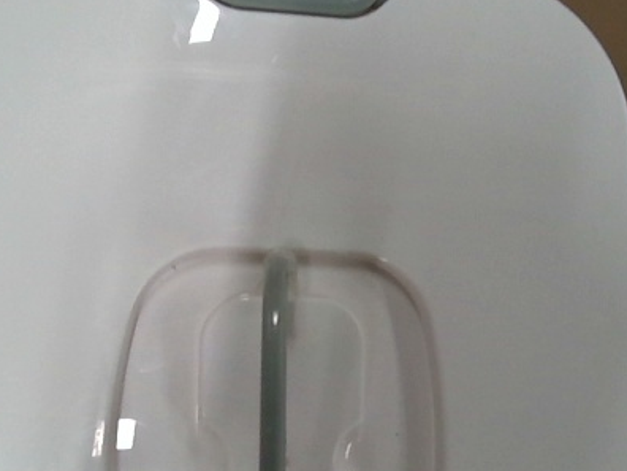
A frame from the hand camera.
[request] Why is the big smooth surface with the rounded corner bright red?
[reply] It isn't red; it's whitish grey.
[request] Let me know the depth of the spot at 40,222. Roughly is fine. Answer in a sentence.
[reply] The spot at 40,222 lies at roughly 7 inches from the camera.
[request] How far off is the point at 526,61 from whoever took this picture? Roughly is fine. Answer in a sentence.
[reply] Along the camera's viewing axis, the point at 526,61 is 8 inches out.
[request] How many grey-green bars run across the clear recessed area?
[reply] One.
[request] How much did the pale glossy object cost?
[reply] Can't tell from the photo.
